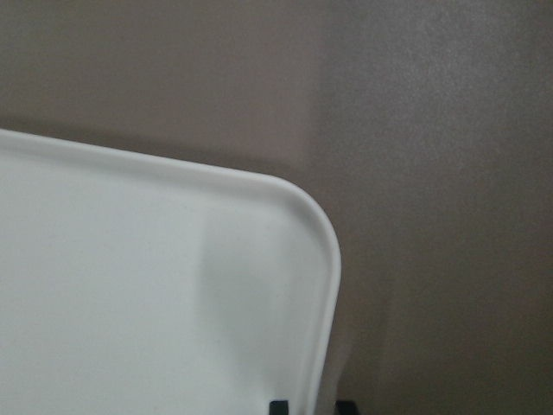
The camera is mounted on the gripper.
[request] What distance separates pixel (459,307) from the camera? Report lengths in centimetres. No need to be exact.
[reply] Depth: 15cm.
[request] What's the depth to pixel (71,149)? Report lengths in centimetres. No need to be exact.
[reply] Pixel (71,149) sits about 19cm away.
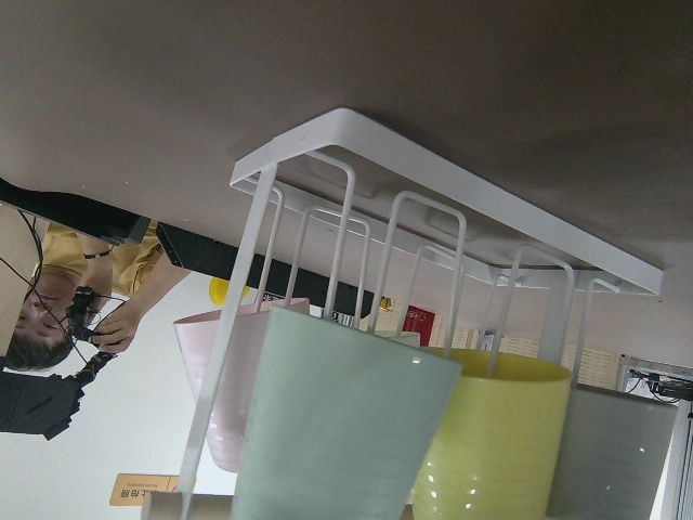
[request] What distance separates pixel (148,191) from the camera? Report lengths in centimetres. No need to be exact.
[reply] Depth: 44cm.
[request] What's the depth to pixel (486,453)? Report lengths in centimetres. No need to be exact.
[reply] Pixel (486,453) sits about 20cm away.
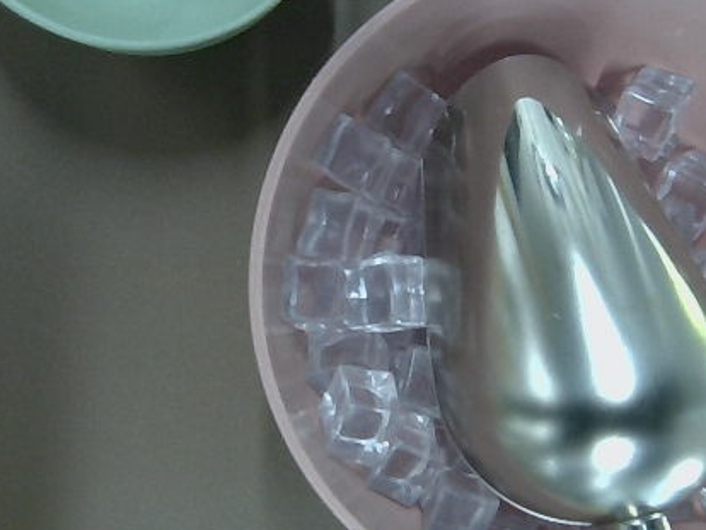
[request] What distance separates pixel (156,455) from the camera? Report lengths in centimetres. No need to be exact.
[reply] Depth: 31cm.
[request] What's the depth to pixel (473,524)? Report lengths in centimetres. No need to be exact.
[reply] Pixel (473,524) sits about 25cm away.
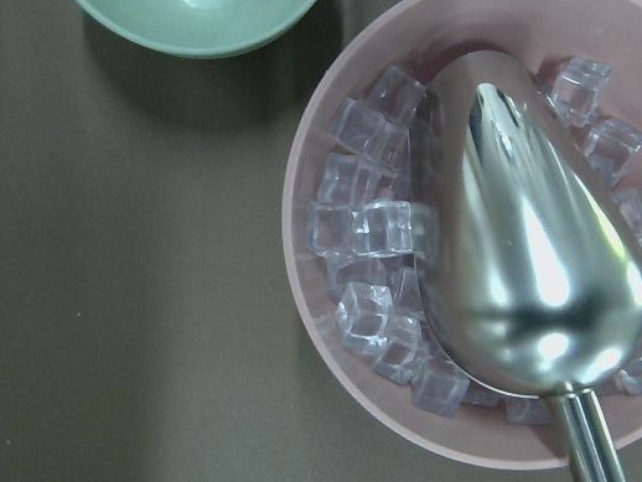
[request] What distance separates pixel (307,130) from the camera? Report lengths in centimetres. No need to be exact.
[reply] Depth: 22cm.
[request] What's the depth to pixel (94,302)? Report lengths in centimetres. No need to be exact.
[reply] Pixel (94,302) sits about 31cm away.
